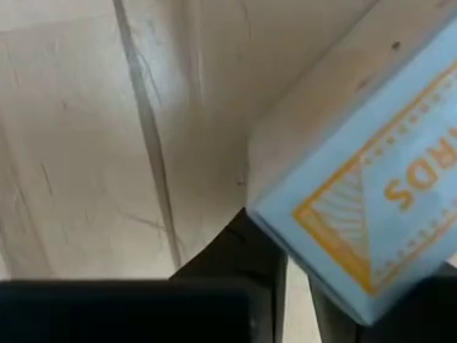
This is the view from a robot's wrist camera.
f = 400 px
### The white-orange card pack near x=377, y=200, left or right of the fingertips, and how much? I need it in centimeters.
0.5 centimetres to the right.

